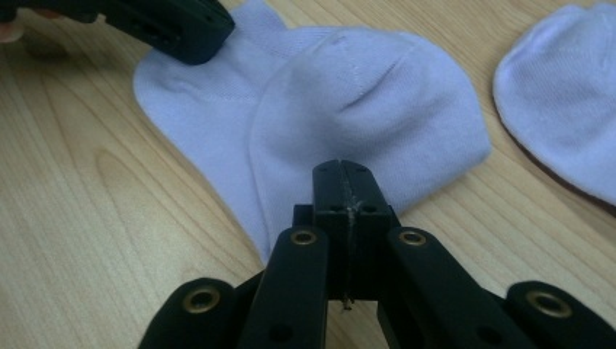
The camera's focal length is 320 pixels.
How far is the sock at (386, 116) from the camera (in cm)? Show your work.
True size ≈ 7.6 cm
Edge pixels: (249, 151), (473, 94)
Apparent size = √((473 - 249)² + (151 - 94)²) = 231 px
Distance = focal length × true size / apparent size = 320 × 7.6 / 231 = 10.5 cm
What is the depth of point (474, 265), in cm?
10.7
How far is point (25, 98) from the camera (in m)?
0.13
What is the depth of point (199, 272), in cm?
10.4
